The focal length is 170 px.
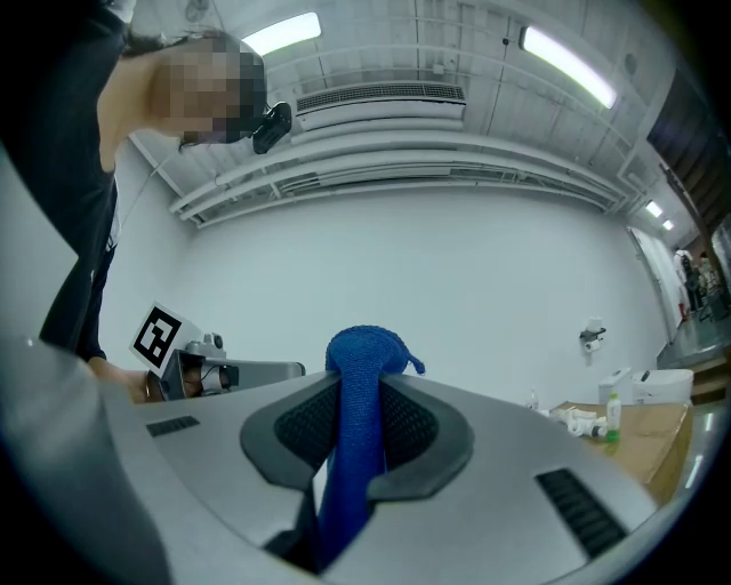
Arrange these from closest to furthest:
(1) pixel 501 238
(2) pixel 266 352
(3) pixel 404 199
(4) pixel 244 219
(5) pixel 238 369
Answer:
(5) pixel 238 369 < (2) pixel 266 352 < (1) pixel 501 238 < (3) pixel 404 199 < (4) pixel 244 219

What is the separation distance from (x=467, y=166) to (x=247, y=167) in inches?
79.81

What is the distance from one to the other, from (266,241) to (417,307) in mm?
1411

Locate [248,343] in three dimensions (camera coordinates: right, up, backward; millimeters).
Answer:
(-809, -394, -1057)

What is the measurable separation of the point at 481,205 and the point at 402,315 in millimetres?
1307

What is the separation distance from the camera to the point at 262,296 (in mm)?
1200

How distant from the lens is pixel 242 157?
4.404 ft

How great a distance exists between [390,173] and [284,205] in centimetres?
112.5

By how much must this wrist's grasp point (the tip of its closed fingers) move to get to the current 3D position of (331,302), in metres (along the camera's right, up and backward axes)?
(-0.196, -0.042, -1.000)

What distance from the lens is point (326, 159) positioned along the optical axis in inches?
49.41

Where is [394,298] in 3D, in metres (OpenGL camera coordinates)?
(0.198, -0.070, -1.063)

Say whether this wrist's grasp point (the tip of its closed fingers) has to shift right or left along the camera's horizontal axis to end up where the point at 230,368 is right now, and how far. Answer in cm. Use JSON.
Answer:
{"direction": "left", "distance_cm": 12.3}

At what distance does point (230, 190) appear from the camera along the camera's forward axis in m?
1.372

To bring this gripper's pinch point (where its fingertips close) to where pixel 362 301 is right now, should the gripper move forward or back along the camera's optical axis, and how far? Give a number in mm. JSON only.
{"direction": "forward", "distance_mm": 977}

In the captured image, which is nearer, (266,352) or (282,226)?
(266,352)

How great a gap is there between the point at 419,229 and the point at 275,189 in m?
1.444

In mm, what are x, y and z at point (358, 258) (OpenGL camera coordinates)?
(-35, 208, -1224)

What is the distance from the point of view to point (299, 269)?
4.125 ft

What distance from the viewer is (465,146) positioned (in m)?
1.140

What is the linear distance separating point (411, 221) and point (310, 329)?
1.124m

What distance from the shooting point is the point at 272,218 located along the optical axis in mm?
1584

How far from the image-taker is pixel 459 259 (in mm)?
1120

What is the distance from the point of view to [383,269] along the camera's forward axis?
116.3 centimetres

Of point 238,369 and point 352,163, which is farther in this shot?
point 352,163

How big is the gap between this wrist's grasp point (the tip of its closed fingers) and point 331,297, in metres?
1.034

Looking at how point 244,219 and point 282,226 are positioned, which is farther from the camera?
point 244,219

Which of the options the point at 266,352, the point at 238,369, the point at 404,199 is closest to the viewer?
the point at 238,369
